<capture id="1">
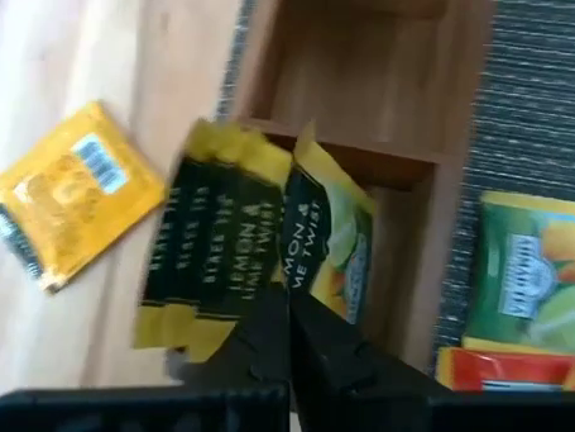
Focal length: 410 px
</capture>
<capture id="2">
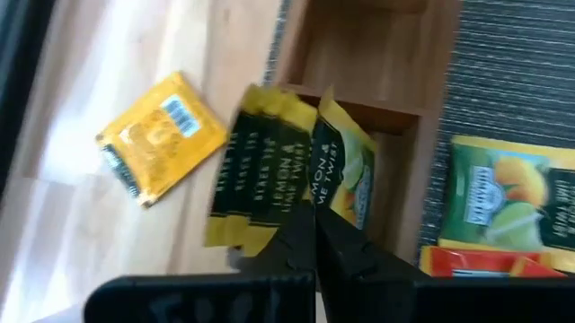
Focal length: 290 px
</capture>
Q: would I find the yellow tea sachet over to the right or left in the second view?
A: left
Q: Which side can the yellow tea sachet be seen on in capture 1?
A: left
